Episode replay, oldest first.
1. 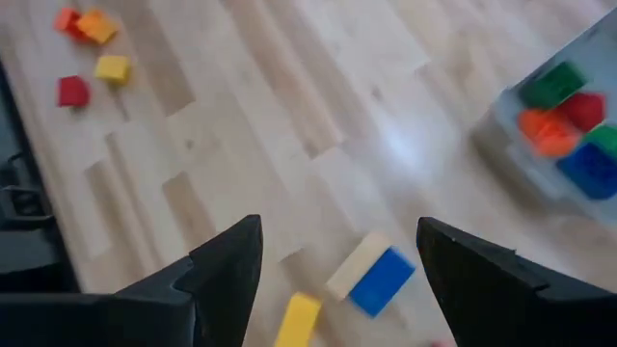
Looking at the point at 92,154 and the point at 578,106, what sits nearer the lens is the point at 578,106.
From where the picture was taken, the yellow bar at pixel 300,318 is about 304 millimetres away.
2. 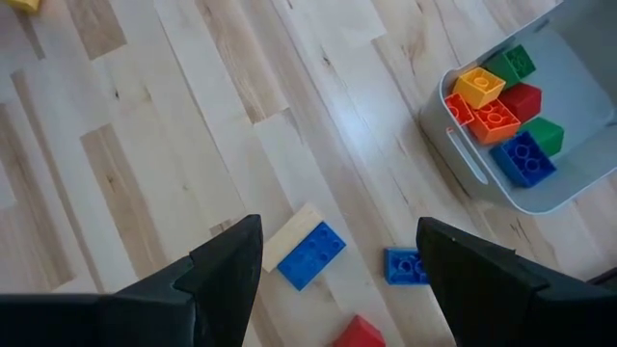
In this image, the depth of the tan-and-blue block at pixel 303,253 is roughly 303 millimetres.
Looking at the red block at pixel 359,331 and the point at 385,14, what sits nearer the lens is the red block at pixel 359,331.
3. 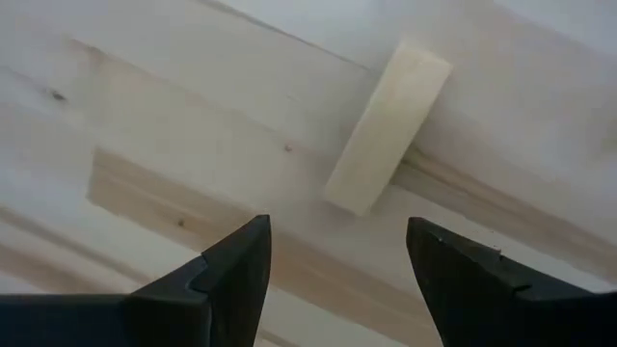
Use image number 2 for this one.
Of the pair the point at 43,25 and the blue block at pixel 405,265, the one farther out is the point at 43,25.
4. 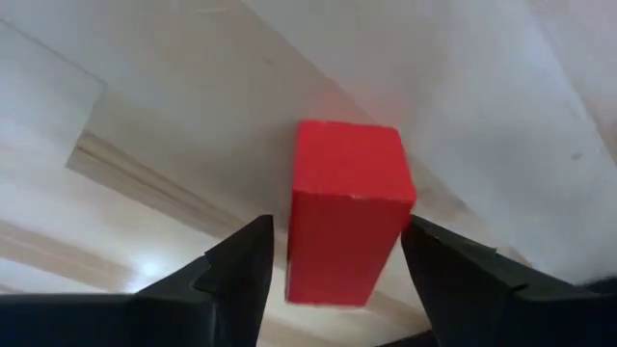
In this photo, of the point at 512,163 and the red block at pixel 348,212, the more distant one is the point at 512,163.
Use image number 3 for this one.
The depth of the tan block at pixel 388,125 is 150 millimetres.
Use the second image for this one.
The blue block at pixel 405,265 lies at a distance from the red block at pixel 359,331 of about 75 millimetres.
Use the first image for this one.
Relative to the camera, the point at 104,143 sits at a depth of 407 millimetres.
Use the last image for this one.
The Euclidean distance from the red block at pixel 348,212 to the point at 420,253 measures 29 millimetres.
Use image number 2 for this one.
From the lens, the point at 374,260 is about 318 millimetres away.
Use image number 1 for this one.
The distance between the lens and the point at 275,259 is 345 millimetres.
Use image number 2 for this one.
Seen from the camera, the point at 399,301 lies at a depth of 313 millimetres.
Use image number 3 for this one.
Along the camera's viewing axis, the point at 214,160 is 170 millimetres out.
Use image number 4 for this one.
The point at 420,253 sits 94 millimetres from the camera.
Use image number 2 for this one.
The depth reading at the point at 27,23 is 351 millimetres.
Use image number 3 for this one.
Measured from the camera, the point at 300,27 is 141 millimetres away.
